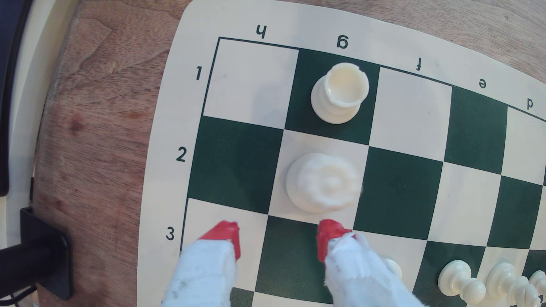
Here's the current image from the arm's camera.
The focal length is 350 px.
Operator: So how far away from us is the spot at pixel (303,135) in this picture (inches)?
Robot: 6 in.
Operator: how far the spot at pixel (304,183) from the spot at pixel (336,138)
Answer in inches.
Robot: 1 in.
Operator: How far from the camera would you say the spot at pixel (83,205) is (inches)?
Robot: 6 in.
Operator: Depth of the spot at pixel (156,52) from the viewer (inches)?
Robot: 6 in.
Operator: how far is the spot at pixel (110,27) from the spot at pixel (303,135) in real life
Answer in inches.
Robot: 5 in.
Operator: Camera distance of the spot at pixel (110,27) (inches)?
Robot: 6 in.
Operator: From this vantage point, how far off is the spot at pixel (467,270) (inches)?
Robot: 6 in.
